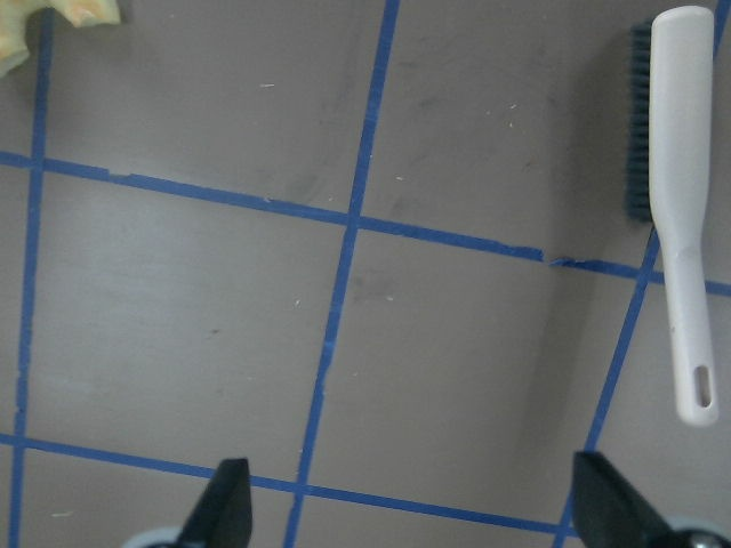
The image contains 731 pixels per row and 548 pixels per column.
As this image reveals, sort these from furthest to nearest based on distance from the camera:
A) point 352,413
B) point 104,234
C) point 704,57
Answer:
1. point 352,413
2. point 104,234
3. point 704,57

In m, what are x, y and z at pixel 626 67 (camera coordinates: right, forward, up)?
(0.191, 0.389, 0.153)

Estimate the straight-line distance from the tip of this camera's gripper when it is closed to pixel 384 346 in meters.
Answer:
0.275

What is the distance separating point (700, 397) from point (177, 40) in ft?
1.439

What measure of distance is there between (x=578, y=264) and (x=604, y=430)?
150mm

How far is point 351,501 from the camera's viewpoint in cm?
46.7

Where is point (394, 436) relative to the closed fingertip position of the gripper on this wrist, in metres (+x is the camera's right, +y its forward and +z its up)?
(0.011, 0.293, -0.080)

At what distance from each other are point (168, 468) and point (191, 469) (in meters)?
0.020

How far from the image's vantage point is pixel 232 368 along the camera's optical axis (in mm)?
438

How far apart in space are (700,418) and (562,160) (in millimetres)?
204

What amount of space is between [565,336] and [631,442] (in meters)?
0.116

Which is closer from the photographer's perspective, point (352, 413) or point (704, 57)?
point (704, 57)

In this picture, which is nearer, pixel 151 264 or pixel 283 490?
pixel 151 264

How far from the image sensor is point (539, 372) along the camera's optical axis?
0.441m

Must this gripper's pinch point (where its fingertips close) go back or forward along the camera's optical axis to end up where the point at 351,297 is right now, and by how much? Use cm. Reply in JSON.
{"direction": "forward", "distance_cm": 26.5}

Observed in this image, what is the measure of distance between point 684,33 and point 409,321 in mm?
273

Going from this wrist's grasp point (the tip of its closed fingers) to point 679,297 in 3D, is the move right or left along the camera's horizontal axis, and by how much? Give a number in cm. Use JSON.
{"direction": "right", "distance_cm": 19.6}

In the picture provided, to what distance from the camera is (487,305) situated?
0.428 m

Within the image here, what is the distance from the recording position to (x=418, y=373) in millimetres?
440

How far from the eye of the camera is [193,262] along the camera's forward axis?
419mm

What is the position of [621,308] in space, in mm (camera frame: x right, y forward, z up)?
(207, 429, -27)

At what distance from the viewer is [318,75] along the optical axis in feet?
1.276

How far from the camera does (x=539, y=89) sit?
39.2 cm

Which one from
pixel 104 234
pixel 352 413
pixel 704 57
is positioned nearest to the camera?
pixel 704 57

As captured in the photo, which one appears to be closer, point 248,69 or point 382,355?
point 248,69

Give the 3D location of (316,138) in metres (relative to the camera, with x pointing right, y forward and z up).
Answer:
(-0.038, 0.399, 0.103)

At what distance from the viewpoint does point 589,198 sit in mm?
410
